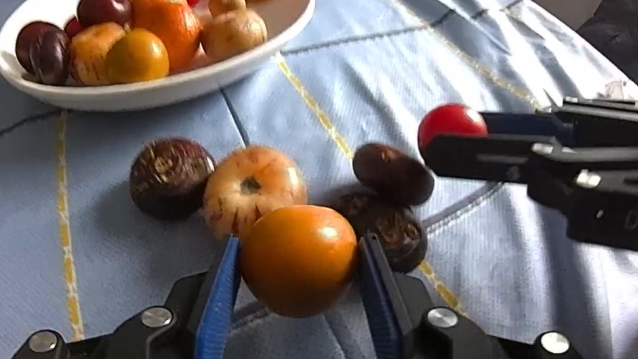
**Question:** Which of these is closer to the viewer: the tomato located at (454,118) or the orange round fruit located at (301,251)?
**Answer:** The orange round fruit

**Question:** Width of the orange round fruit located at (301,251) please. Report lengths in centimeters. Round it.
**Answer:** Around 3 cm

